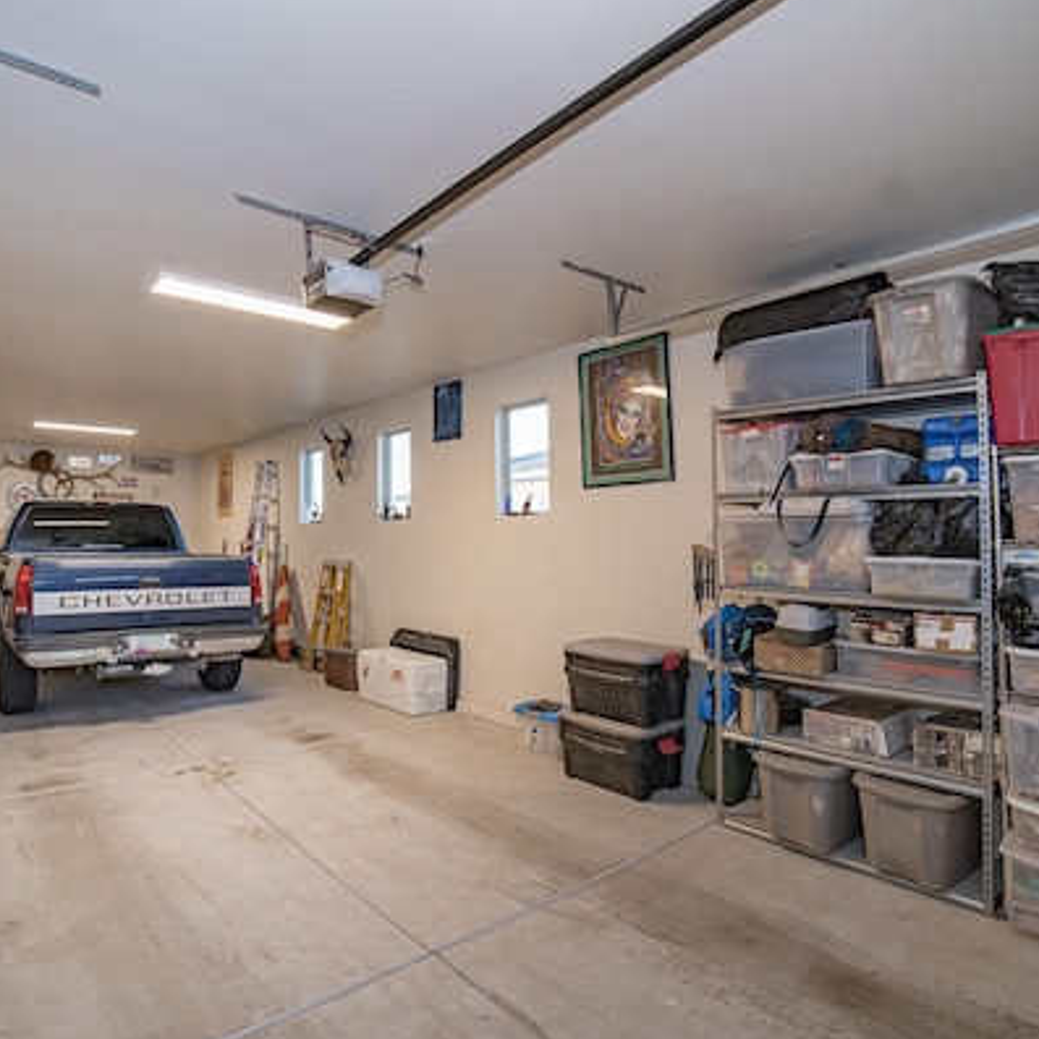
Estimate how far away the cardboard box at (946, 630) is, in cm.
283.4
